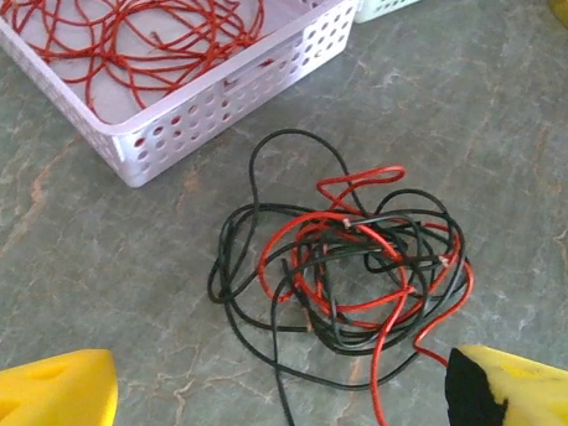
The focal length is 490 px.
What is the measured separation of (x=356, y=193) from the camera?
37.2 cm

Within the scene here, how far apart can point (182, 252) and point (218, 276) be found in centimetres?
3.1

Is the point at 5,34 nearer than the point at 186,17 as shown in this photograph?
Yes

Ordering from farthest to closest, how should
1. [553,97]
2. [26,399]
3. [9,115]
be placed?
[553,97] > [9,115] > [26,399]

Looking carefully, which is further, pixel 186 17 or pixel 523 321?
pixel 186 17

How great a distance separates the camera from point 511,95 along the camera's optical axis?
437 millimetres

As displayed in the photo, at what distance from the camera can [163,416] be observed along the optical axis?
28.7 cm

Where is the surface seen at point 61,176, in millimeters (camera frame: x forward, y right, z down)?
(361, -168, -28)

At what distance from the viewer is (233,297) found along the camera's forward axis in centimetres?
32.3

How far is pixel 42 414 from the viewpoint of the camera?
0.233 ft

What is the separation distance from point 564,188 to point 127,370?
350 millimetres

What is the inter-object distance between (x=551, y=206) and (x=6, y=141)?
427mm

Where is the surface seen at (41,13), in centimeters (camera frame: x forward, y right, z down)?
(43.9, -22.7, -18.8)

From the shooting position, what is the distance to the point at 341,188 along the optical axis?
0.37 m

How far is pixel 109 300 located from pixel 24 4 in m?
0.31

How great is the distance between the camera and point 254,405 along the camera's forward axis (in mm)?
294

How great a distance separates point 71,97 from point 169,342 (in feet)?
0.54

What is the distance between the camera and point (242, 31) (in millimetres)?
444

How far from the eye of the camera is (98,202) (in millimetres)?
352

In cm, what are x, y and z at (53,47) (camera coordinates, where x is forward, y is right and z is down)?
(41.9, -20.4, -14.7)

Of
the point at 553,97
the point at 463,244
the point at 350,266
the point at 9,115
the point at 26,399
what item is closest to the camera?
the point at 26,399

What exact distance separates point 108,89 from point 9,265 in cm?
16.4

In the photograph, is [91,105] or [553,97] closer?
[91,105]
